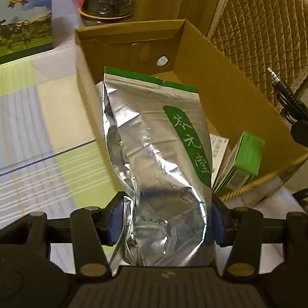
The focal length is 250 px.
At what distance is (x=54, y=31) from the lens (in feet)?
1.849

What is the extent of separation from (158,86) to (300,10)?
71.0 centimetres

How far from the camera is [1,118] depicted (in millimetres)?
391

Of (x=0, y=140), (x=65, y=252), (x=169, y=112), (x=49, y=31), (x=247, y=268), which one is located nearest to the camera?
(x=247, y=268)

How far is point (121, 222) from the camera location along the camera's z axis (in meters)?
0.119

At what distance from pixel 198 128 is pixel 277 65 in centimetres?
71.9

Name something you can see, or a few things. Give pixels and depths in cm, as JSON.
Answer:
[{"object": "open cardboard box", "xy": [240, 84], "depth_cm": 35.5}]

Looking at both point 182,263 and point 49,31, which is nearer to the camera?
point 182,263

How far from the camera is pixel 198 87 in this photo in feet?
1.511

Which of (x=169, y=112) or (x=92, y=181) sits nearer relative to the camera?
(x=169, y=112)

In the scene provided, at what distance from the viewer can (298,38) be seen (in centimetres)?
61.6

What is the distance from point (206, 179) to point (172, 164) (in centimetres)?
2.0

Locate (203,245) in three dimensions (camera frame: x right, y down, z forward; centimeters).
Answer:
(2.4, 4.6, 11.9)

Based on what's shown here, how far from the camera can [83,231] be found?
8.4 centimetres

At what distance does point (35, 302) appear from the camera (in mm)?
47

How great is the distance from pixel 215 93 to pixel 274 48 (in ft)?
1.511

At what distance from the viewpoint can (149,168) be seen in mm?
130

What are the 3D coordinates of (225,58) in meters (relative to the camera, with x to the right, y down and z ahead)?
(0.112, -0.149, 0.365)
